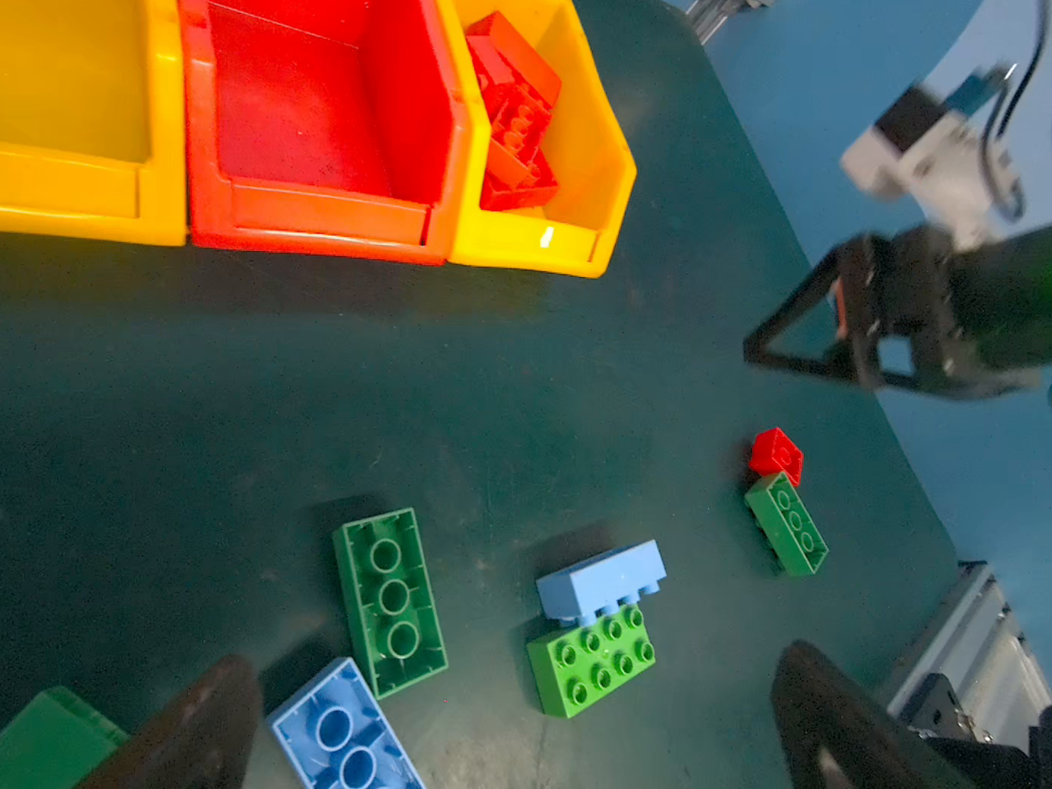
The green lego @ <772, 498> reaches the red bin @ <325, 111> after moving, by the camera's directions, 301 mm left, 229 mm up and 71 mm back.
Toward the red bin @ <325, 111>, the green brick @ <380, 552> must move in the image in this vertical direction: up.
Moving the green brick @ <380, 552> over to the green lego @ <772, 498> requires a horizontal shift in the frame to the right.
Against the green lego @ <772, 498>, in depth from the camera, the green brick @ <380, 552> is closer.
